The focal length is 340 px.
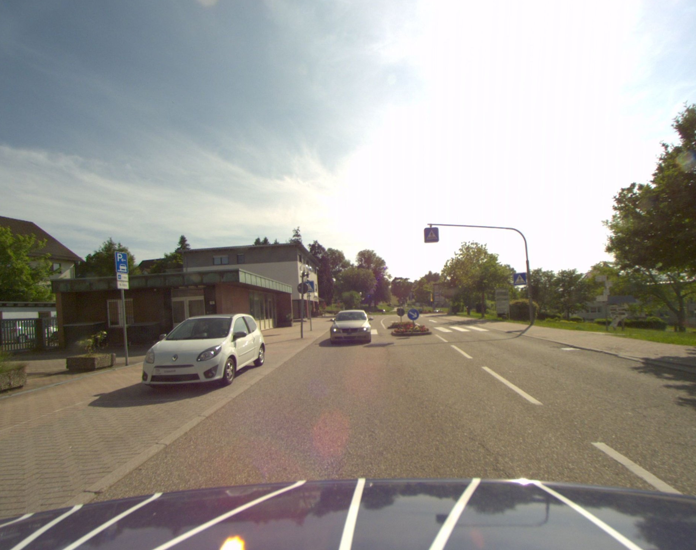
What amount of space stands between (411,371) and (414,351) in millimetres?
3748

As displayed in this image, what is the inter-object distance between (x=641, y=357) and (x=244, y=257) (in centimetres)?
3860

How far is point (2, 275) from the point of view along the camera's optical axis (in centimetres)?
3024

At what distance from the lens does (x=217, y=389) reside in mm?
6402

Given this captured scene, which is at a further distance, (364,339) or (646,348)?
(364,339)

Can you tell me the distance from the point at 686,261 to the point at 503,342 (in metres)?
6.20

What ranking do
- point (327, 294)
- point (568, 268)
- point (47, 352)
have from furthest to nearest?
point (327, 294)
point (568, 268)
point (47, 352)

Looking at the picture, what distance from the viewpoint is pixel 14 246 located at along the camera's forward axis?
3200cm

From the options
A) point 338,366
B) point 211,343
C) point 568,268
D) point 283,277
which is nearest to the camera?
point 211,343

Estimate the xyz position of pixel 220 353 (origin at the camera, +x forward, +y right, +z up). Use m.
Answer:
(6.77, -2.54, -1.58)

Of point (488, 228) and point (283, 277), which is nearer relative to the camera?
point (488, 228)

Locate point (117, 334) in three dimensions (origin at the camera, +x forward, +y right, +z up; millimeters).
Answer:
(17735, -11814, -3098)

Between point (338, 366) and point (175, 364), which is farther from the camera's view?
point (338, 366)

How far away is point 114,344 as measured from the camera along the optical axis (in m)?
17.6

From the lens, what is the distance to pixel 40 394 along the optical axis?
7.50 m

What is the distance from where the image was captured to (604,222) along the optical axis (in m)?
47.2

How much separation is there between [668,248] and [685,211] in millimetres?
1611

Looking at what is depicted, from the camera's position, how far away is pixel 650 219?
929 centimetres

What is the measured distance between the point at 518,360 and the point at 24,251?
42168 millimetres

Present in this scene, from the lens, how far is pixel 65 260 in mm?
43743

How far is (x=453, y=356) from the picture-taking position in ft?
34.0

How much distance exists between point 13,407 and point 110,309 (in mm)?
13248

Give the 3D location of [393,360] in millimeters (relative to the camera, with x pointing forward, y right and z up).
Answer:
(10129, 1416, -2630)
